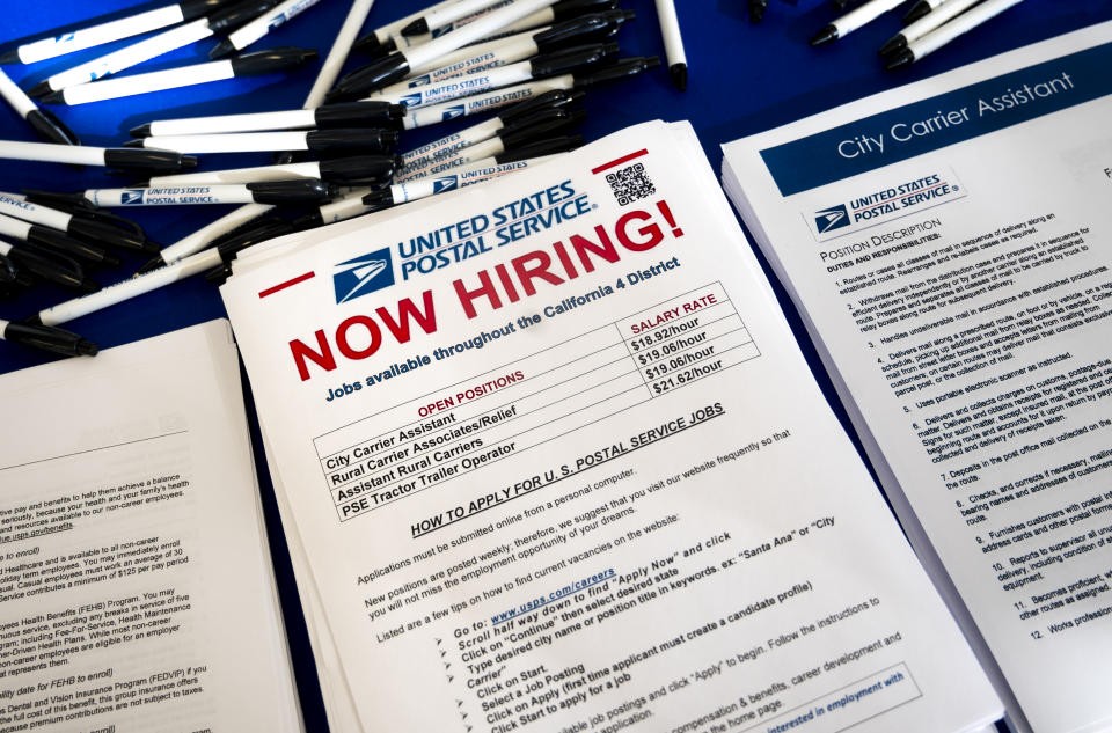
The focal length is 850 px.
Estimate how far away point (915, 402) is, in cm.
33.3
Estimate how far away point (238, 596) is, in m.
0.331
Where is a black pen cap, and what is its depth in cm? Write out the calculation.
Pixel: (582, 29)
Edge pixels: (533, 42), (636, 14)
Apparent size = √((636 - 533)² + (42 - 14)²) = 107 px
Actual size ≈ 4.9 cm
Distance from the camera = focal length · actual size / apparent size = 850 · 4.9 / 107 = 38.9 cm
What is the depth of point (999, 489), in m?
0.319
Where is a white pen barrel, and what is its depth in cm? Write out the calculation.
Pixel: (129, 288)
Edge pixels: (38, 319), (219, 256)
Apparent size = √((219 - 38)² + (319 - 256)²) = 192 px
Actual size ≈ 8.4 cm
Distance from the camera = focal length · actual size / apparent size = 850 · 8.4 / 192 = 37.2 cm
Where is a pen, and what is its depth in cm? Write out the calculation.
Pixel: (184, 77)
Edge pixels: (43, 100), (314, 53)
Apparent size = √((314 - 43)² + (100 - 53)²) = 275 px
Actual size ≈ 13.1 cm
Distance from the camera = focal length · actual size / apparent size = 850 · 13.1 / 275 = 40.5 cm
